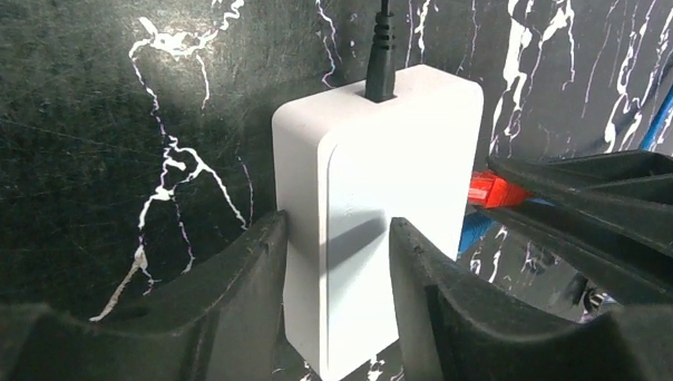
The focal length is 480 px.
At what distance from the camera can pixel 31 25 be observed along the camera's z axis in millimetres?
89

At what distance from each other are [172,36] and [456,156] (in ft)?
0.312

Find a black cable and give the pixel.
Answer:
(379, 62)

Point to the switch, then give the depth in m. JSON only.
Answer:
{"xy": [376, 175], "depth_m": 0.136}

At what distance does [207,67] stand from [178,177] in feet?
0.096

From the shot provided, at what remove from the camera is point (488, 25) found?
17.9cm

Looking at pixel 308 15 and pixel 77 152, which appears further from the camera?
pixel 308 15

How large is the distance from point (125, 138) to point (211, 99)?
0.073ft

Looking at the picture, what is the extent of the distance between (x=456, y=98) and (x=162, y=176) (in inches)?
3.43

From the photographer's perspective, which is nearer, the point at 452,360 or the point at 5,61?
the point at 452,360

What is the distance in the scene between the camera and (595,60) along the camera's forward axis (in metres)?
0.255

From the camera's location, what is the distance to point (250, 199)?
0.143m

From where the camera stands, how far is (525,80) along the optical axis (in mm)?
216

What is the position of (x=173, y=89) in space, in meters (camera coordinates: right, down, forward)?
(-0.038, -0.024, 0.112)

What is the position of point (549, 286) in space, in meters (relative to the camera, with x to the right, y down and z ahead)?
(0.172, 0.077, 0.387)

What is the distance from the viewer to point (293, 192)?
136 mm

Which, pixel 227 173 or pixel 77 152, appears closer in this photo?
pixel 77 152

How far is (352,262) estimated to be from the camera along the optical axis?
0.148 m

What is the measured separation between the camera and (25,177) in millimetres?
101
